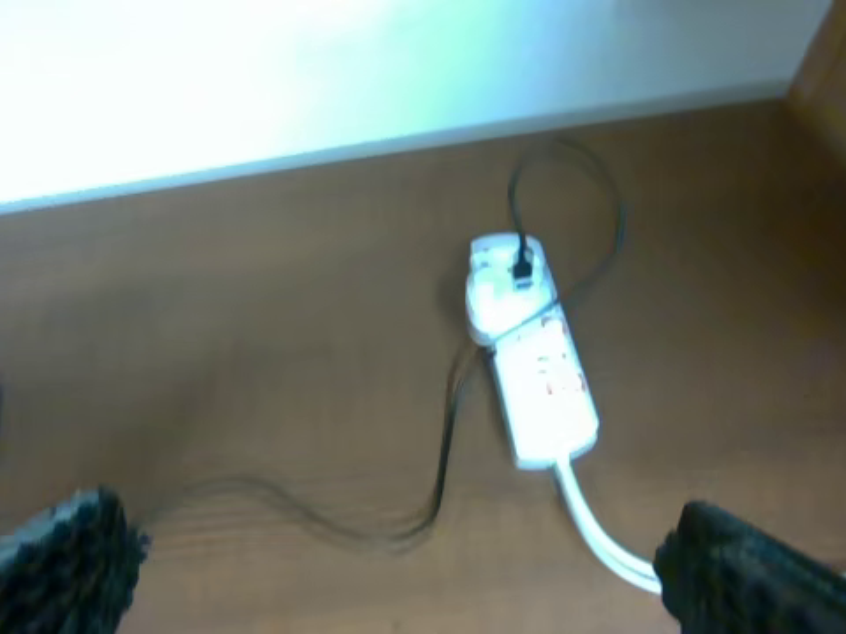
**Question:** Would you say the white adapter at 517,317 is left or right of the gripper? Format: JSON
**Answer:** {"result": "right"}

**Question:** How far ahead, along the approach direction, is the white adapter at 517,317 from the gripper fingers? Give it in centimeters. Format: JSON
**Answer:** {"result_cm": 35.3}

